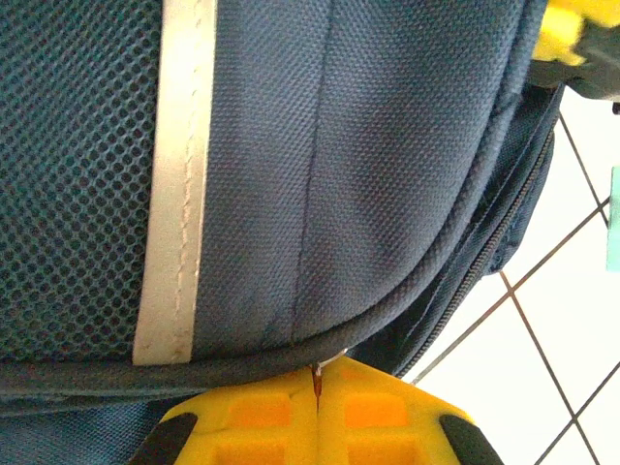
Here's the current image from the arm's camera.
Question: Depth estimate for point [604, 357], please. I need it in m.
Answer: Point [604, 357] sits about 0.259 m away.

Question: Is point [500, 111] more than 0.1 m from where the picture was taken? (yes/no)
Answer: no

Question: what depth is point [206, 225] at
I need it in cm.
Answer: 6.8 cm or so.

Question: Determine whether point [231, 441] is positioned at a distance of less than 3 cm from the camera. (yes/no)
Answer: no

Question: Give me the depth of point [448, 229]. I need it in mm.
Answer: Depth: 78 mm.

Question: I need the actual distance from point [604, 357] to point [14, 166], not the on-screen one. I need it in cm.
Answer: I get 33.2 cm.

